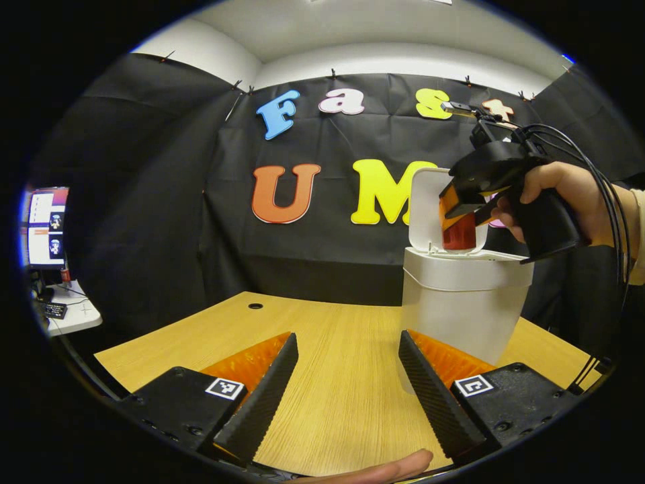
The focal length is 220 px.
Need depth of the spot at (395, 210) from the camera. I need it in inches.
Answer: Around 30.6 in.
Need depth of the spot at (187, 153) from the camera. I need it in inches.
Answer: Around 29.0 in.
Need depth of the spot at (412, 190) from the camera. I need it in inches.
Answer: Around 15.1 in.
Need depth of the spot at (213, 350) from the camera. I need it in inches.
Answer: Around 14.0 in.
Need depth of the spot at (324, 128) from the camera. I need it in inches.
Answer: Around 33.7 in.
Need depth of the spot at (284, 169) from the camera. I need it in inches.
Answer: Around 34.8 in.
